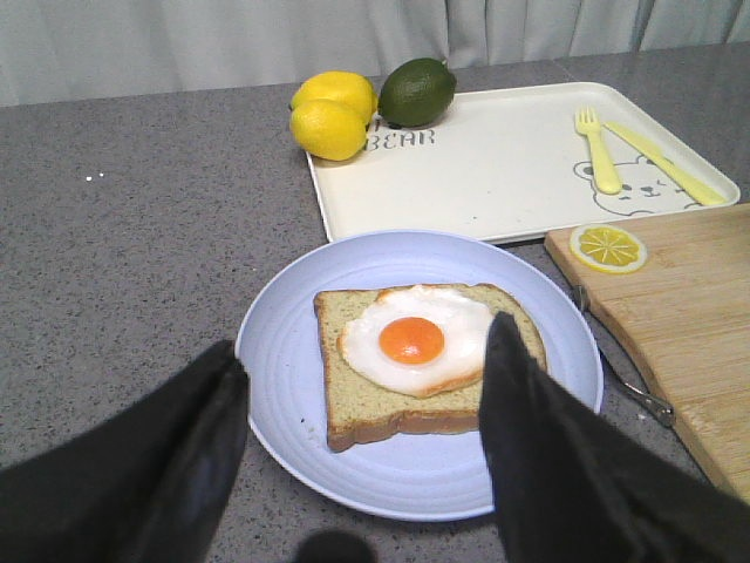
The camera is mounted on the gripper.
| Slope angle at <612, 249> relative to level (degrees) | 3 |
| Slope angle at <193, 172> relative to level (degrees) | 0 |
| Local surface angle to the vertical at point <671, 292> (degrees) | 90 |
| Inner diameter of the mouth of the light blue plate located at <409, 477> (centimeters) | 21.4 |
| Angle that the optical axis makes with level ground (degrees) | 43 |
